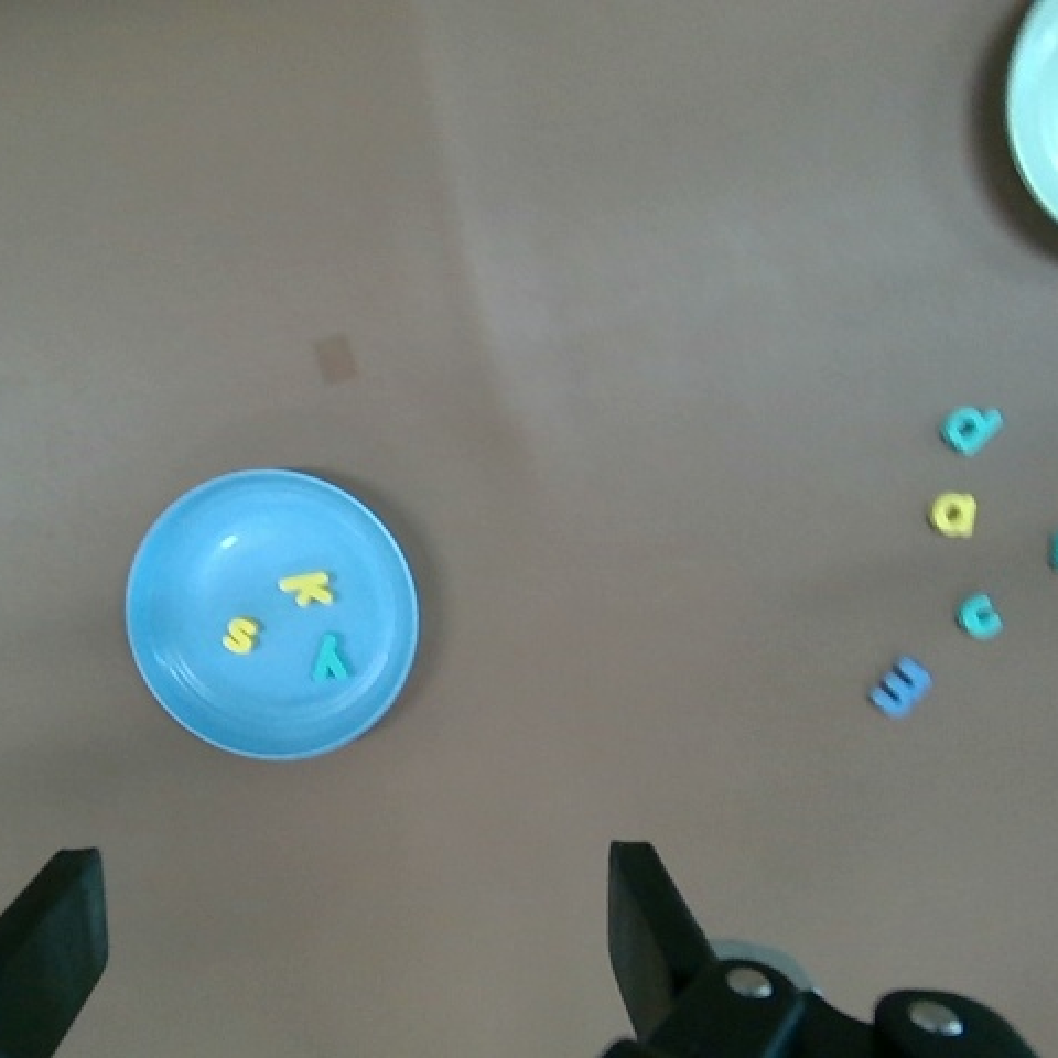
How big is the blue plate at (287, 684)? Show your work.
Physical size ≈ 19.8 cm
Opposite edges: (126, 614), (417, 614)
Size in pixels = 417 - 126 = 291 px
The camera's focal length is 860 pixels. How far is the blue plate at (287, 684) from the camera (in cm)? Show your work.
Depth = focal length × physical size / size in pixels = 860 × 19.8 / 291 = 58.5 cm
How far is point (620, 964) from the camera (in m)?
0.14
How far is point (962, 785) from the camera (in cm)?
58.8
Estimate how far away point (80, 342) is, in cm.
58.1
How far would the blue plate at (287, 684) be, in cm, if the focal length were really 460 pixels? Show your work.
Depth = focal length × physical size / size in pixels = 460 × 19.8 / 291 = 31.3 cm
